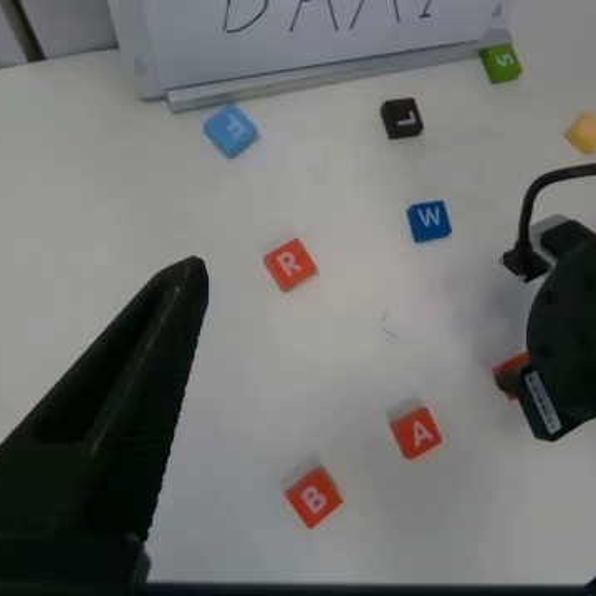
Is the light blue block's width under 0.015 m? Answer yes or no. no
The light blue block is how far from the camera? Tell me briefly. The estimated depth of the light blue block from the camera is 0.413 m.
